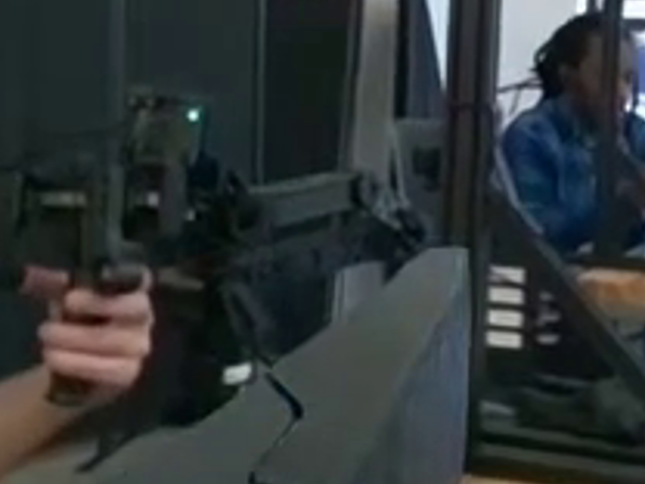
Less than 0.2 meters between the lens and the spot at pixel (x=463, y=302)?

yes

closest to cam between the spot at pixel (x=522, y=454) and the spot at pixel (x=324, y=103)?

the spot at pixel (x=522, y=454)

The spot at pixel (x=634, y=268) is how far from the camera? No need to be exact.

1.8 meters from the camera.

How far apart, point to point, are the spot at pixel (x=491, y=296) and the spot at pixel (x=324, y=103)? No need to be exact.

Best guess: 3.0 meters.

